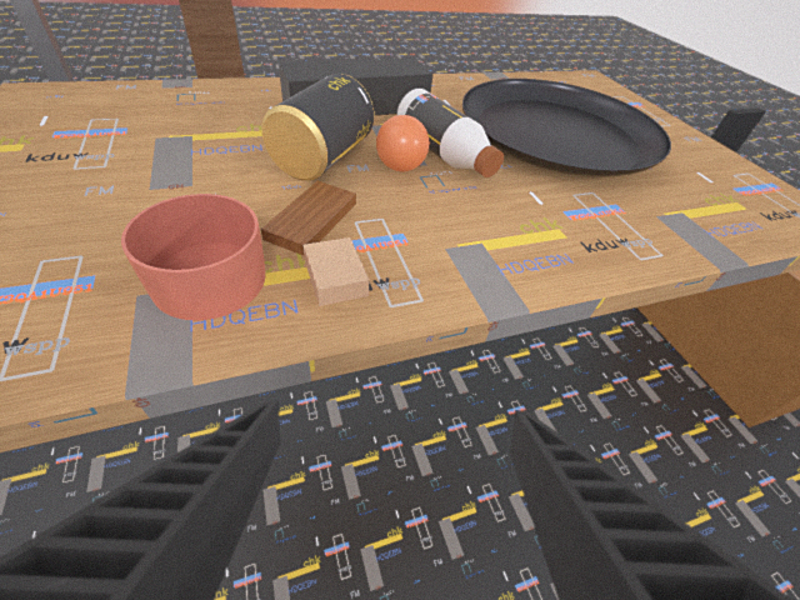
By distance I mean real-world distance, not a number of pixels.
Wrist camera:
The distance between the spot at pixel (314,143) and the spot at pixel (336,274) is 6 inches.
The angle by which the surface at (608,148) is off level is 0 deg.
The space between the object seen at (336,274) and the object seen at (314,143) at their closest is 4 inches.
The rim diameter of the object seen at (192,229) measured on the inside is 3 inches.
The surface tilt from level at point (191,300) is 88 deg.
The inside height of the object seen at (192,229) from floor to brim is 2 inches.
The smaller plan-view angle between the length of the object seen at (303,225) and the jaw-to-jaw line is 68 deg.
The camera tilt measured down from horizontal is 47 deg.
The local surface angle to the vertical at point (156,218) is 1 deg.
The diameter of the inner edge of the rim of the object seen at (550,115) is 10 inches.
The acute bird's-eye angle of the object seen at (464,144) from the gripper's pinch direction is 54 deg.
